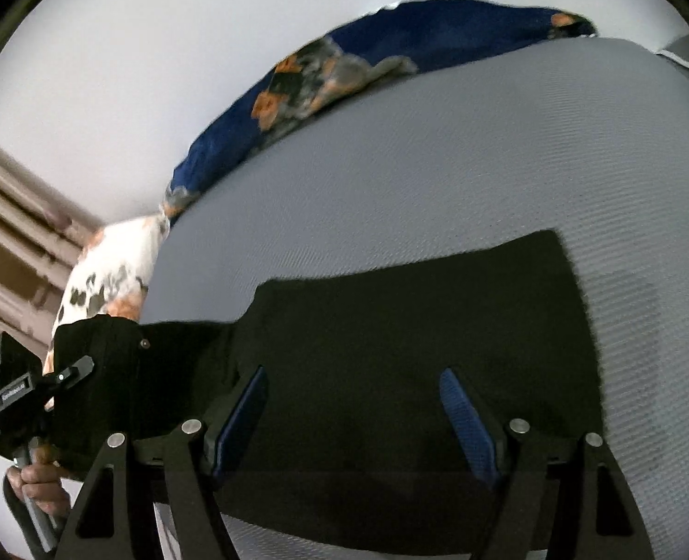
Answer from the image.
Looking through the camera, the spot at pixel (452, 441) is about 6in away.
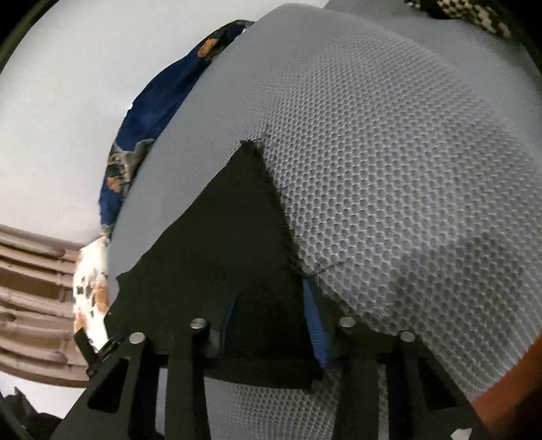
Looking through the camera, the spot at pixel (294, 320) is about 5in away.
